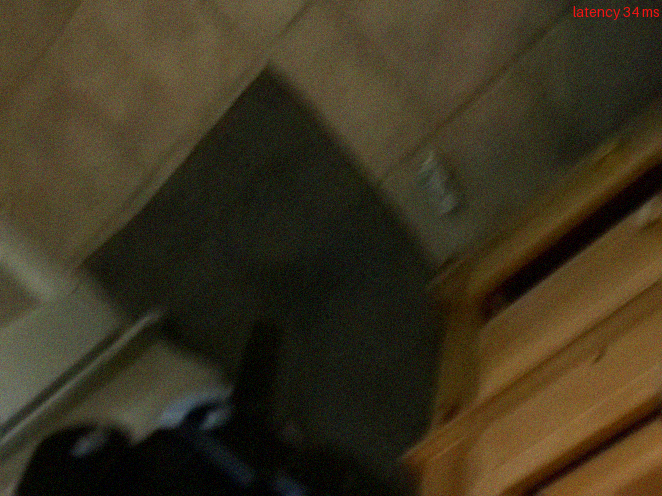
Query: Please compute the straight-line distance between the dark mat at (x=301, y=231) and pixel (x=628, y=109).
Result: 0.66 m
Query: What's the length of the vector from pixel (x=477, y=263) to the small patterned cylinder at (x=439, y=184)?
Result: 0.19 m
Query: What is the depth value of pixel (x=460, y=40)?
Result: 1.28 m
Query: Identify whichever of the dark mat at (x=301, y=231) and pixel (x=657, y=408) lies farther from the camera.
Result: the dark mat at (x=301, y=231)
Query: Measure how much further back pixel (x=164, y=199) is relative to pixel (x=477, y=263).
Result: 0.27 m
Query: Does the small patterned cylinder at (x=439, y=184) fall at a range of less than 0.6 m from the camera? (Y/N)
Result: N
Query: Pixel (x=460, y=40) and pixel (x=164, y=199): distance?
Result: 0.68 m
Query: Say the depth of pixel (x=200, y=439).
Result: 0.11 m
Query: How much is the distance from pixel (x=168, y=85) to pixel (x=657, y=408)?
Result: 1.16 m
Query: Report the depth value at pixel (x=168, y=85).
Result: 1.43 m
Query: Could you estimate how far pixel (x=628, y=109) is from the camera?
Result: 1.25 m
